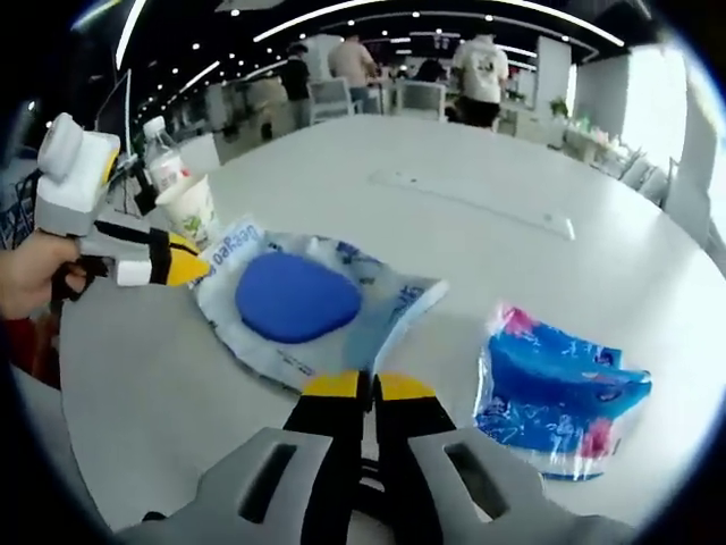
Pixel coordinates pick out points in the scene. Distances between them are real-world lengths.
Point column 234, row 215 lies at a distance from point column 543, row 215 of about forty-three centimetres.
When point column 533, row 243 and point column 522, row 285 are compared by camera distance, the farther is point column 533, row 243.
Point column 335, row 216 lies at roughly twenty-seven centimetres from the camera.
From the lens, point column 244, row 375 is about fourteen centimetres away.
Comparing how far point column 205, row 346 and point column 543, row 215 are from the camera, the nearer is point column 205, row 346.
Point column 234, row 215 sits twenty-nine centimetres from the camera.
